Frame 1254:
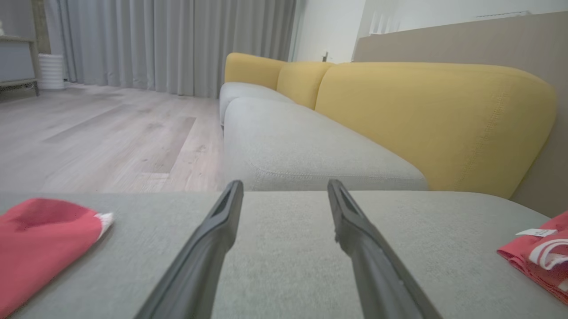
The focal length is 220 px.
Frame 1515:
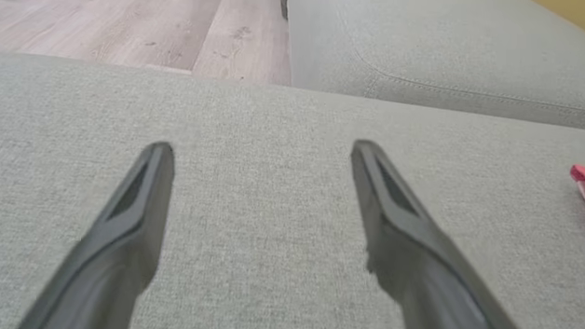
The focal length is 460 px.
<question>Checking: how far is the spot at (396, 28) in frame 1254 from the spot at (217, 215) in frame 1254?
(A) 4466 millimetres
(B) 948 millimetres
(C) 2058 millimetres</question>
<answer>C</answer>
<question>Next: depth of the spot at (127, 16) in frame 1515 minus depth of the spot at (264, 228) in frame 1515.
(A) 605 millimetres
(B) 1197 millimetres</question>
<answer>B</answer>
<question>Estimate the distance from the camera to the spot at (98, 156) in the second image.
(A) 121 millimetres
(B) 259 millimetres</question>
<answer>B</answer>
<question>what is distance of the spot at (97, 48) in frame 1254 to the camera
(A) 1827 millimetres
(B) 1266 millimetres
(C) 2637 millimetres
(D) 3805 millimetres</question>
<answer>C</answer>
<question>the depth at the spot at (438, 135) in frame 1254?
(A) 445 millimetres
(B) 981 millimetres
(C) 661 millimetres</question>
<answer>C</answer>
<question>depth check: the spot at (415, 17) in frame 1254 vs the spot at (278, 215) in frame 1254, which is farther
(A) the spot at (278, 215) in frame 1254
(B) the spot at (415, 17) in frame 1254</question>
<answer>B</answer>
